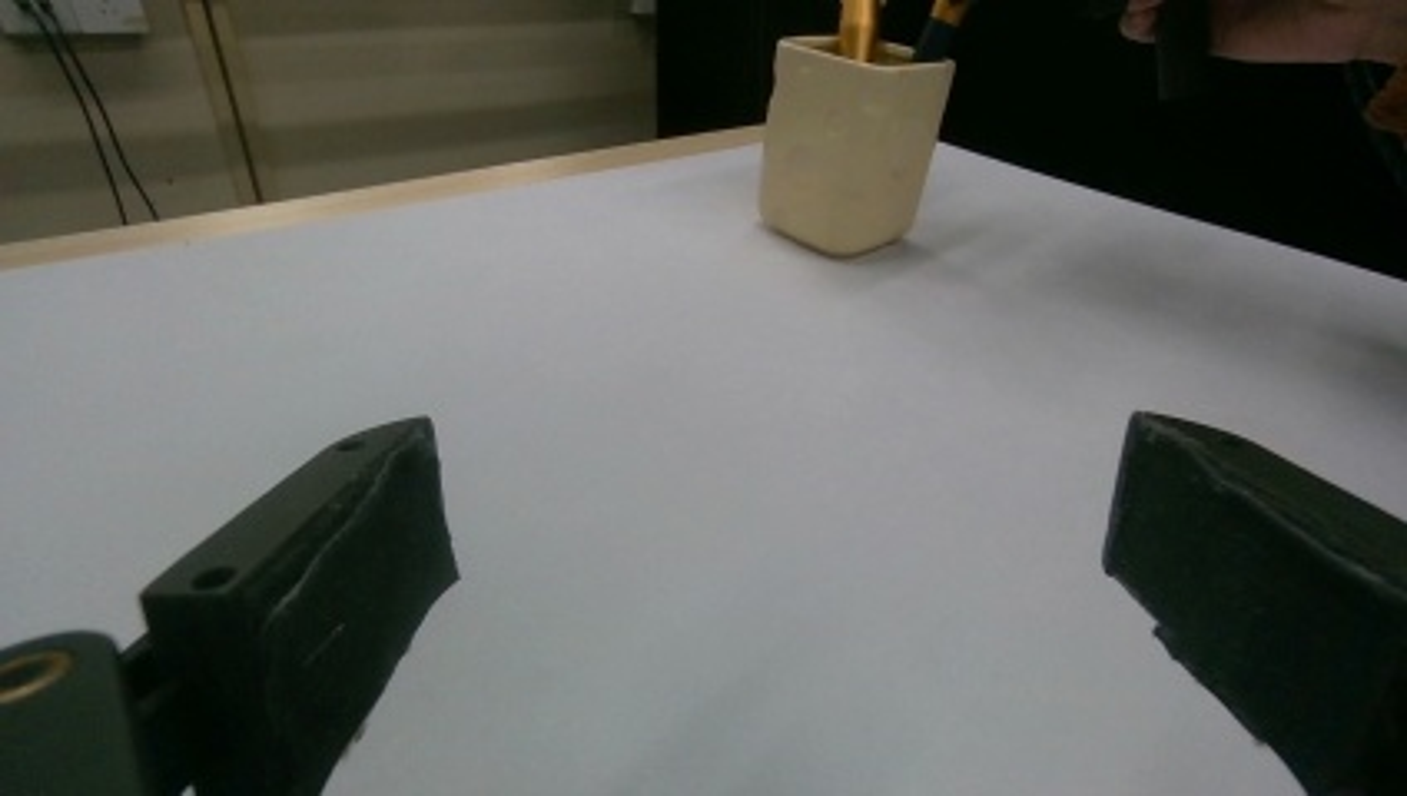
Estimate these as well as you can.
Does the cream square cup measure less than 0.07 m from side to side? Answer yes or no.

no

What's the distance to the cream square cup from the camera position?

0.381 m

